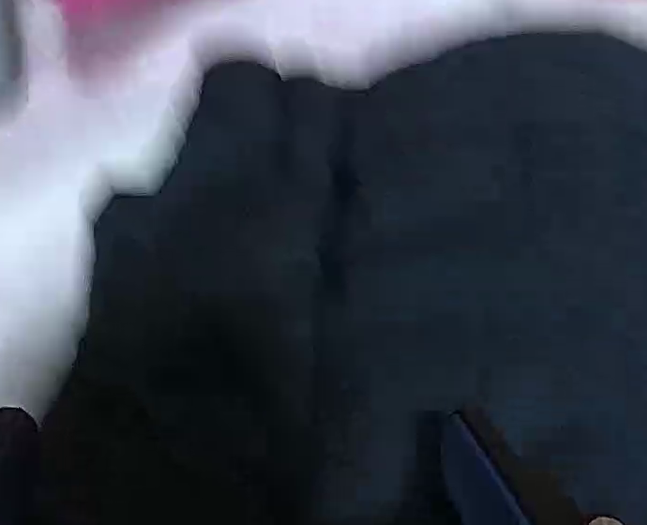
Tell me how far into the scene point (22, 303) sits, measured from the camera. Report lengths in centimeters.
~23.8 cm
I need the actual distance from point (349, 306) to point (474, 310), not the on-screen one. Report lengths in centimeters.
~3.5 cm
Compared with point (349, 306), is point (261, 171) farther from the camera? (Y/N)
Y
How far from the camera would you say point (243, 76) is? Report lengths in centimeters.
~24.3 cm
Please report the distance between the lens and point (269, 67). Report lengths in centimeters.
~25.2 cm
